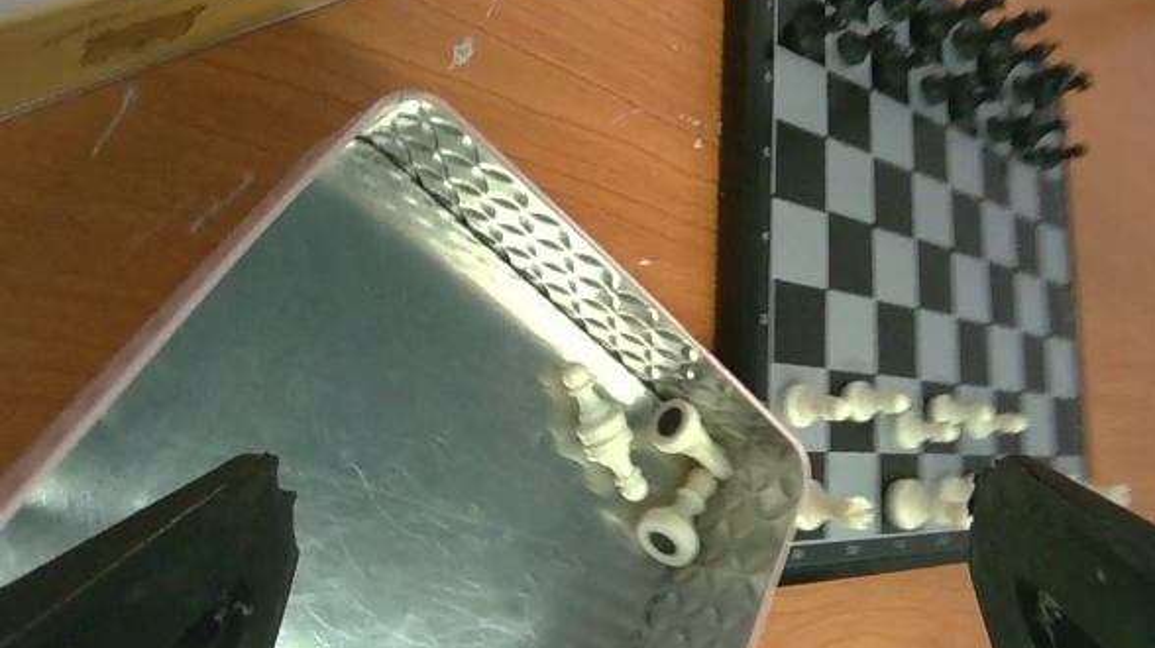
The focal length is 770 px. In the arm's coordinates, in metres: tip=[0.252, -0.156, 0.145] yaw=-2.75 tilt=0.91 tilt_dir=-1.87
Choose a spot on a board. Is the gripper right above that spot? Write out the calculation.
Board: at (896, 252)
Spot straight below the gripper: (310, 454)
Error right in the image ≈ 0.241 m
Error up in the image ≈ 0.077 m
Image right, in the arm's axes = (cos(yaw), sin(yaw)) = (cos(-2.75), sin(-2.75)) = (-0.924, -0.382)
Image up, in the arm's axes = (-sin(yaw), cos(yaw)) = (0.382, -0.924)
Move = error right × image right + error up × image up = 0.241 × (-0.924, -0.382) + 0.077 × (0.382, -0.924) = (-0.193, -0.163) m
New position = tip + move = (0.252, -0.156) + (-0.193, -0.163) = (0.059, -0.319) m
Length of the move = √((-0.193)² + (-0.163)²) = 0.253 m
Lined up (within 0.02 m)? 0.253 ≥ 0.02, so no
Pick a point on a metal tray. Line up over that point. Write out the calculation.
Metal tray: at (378, 336)
Spot straight below the gripper: (310, 454)
Error right in the image ≈ 0.016 m
Error up in the image ≈ 0.030 m
Image right, in the arm's axes = (cos(yaw), sin(yaw)) = (cos(-2.75), sin(-2.75)) = (-0.924, -0.382)
Image up, in the arm's axes = (-sin(yaw), cos(yaw)) = (0.382, -0.924)
Move = error right × image right + error up × image up = 0.016 × (-0.924, -0.382) + 0.030 × (0.382, -0.924) = (-0.003, -0.034) m
New position = tip + move = (0.252, -0.156) + (-0.003, -0.034) = (0.249, -0.190) m
Length of the move = √((-0.003)² + (-0.034)²) = 0.034 m
Lined up before moving (within 0.02 m)? 0.034 ≥ 0.02, so no
